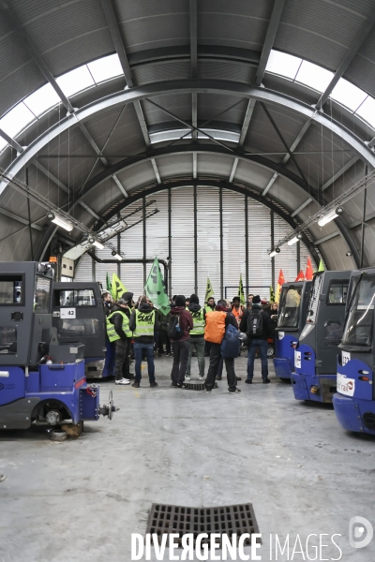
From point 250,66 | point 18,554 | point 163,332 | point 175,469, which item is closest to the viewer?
point 18,554

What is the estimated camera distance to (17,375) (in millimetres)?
6898

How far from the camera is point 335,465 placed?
577 cm

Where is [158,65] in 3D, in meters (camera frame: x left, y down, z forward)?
(0.78, -5.90, 15.53)

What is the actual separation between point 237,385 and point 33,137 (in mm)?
10233

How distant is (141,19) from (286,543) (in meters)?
12.5

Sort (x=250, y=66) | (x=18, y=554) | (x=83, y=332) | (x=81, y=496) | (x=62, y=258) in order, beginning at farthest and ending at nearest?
(x=62, y=258), (x=250, y=66), (x=83, y=332), (x=81, y=496), (x=18, y=554)

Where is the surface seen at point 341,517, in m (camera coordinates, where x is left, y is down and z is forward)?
(-1.17, 1.80, 4.32)

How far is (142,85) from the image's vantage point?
1608cm

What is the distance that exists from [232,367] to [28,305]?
190 inches

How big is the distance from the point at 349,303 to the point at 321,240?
2035cm

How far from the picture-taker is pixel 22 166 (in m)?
17.0

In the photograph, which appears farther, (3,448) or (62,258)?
(62,258)

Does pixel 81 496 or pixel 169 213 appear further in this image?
pixel 169 213

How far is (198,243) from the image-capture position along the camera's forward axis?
29016 mm

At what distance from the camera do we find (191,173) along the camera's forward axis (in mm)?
28312

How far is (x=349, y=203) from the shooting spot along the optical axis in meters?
21.9

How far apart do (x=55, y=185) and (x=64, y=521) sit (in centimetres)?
1891

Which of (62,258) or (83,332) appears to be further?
(62,258)

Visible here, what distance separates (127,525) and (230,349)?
6.31m

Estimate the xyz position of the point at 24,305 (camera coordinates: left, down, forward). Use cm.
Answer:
(197, 30, 691)

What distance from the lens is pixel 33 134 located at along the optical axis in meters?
17.1

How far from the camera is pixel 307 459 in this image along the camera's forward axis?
600cm
